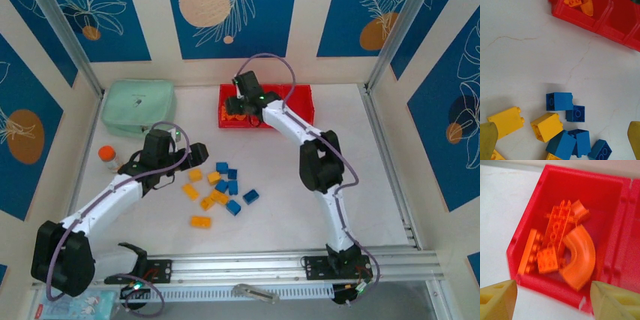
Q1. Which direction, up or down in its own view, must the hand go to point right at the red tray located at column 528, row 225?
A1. That's a move up.

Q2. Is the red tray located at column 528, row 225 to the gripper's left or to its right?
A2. Left for the red tray located at column 528, row 225.

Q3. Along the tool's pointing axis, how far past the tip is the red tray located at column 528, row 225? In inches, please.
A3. Estimated 3.8 inches.

